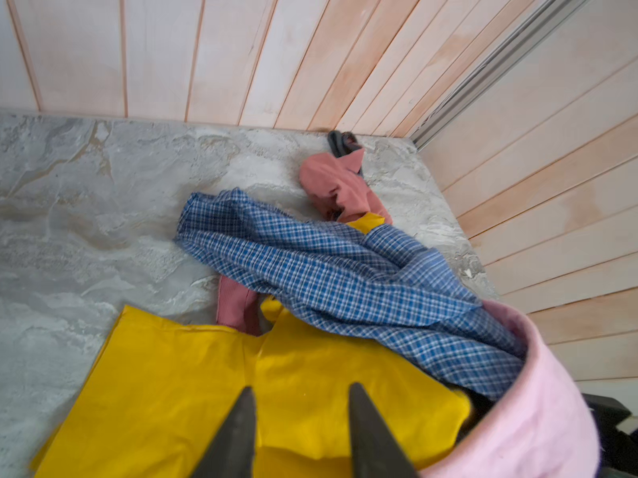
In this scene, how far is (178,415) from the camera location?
196 mm

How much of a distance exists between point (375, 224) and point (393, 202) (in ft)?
0.62

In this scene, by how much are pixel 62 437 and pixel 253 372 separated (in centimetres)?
12.9

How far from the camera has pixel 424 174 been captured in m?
0.63

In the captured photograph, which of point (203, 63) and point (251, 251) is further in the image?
point (203, 63)

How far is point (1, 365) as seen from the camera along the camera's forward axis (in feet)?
0.55

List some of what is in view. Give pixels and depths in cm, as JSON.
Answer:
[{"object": "blue-checked shirt", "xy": [339, 269], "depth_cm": 21.4}, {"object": "yellow cloth", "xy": [174, 393], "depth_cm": 20.3}]

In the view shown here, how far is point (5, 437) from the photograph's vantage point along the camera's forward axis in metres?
0.16

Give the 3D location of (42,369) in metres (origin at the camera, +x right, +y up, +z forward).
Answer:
(-0.201, -0.089, 0.179)

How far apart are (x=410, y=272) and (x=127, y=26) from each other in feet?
1.10

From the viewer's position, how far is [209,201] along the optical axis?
0.883ft

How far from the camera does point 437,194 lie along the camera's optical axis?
0.62 metres

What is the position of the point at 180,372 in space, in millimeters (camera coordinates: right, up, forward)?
(-115, -103, 212)

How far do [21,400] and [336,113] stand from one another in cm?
51.4

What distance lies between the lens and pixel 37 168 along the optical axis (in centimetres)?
22.6

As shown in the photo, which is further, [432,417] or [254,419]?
[432,417]

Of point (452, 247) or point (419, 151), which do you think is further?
point (419, 151)

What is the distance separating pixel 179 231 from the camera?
262 mm
